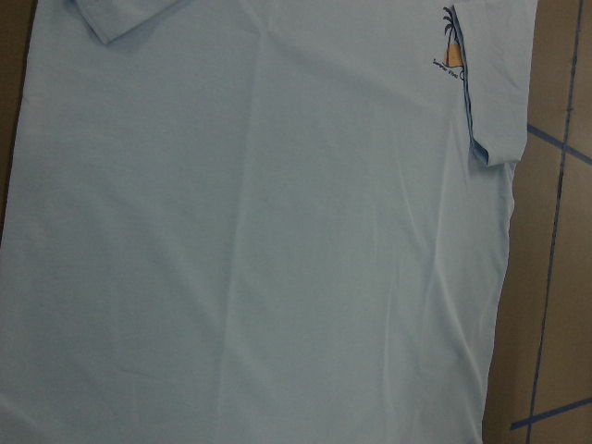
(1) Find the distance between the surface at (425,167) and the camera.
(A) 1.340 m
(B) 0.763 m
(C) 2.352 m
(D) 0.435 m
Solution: (D) 0.435 m
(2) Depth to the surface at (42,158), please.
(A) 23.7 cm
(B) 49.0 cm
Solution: (A) 23.7 cm
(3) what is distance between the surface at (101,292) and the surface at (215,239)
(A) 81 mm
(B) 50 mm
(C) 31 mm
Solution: (A) 81 mm
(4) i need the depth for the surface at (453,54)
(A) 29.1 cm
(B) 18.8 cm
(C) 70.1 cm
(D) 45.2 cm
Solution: (D) 45.2 cm
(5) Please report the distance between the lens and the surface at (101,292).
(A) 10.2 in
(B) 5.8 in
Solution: (A) 10.2 in
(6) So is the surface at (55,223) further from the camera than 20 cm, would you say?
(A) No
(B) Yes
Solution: (B) Yes
